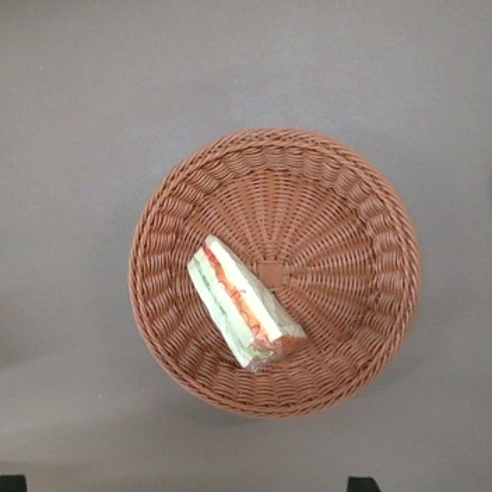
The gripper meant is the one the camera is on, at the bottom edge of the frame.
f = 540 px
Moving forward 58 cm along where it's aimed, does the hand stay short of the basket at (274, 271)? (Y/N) N
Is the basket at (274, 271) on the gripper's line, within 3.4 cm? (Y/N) N
